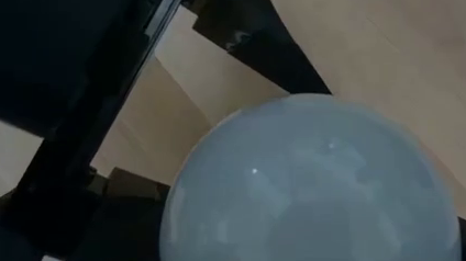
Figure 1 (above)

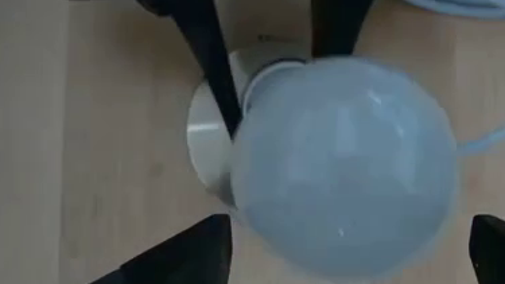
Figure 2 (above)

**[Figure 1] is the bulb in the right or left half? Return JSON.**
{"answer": "right"}

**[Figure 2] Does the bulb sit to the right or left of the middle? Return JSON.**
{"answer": "right"}

